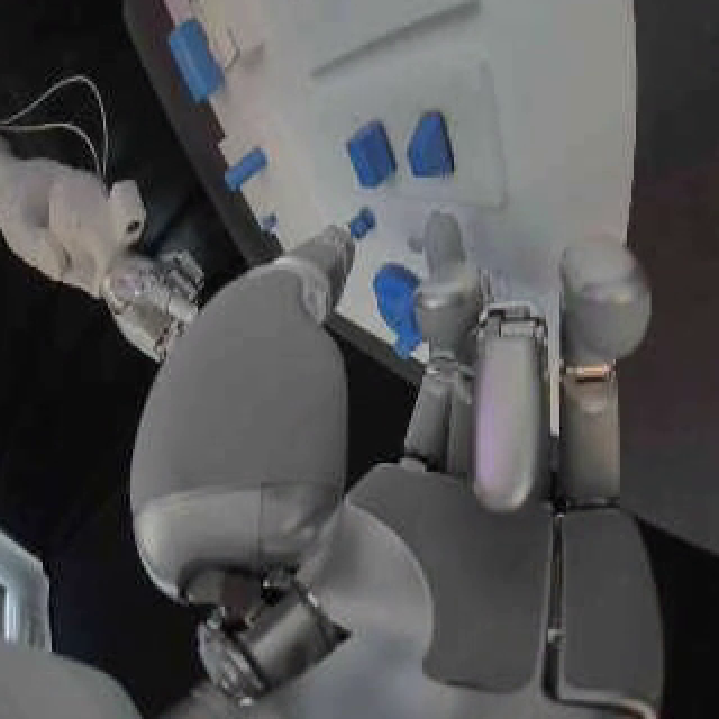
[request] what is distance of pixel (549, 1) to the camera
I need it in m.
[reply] Depth: 0.052 m.
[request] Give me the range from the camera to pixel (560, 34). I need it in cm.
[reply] Around 5.6 cm.
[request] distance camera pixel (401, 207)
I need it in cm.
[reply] Pixel (401, 207) sits about 17.1 cm away.
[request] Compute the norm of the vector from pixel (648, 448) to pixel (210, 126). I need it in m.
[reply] Best guess: 0.524 m.
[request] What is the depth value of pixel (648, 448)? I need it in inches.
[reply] Pixel (648, 448) sits about 5.6 in away.
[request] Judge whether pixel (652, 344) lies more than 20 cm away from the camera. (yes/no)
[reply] no
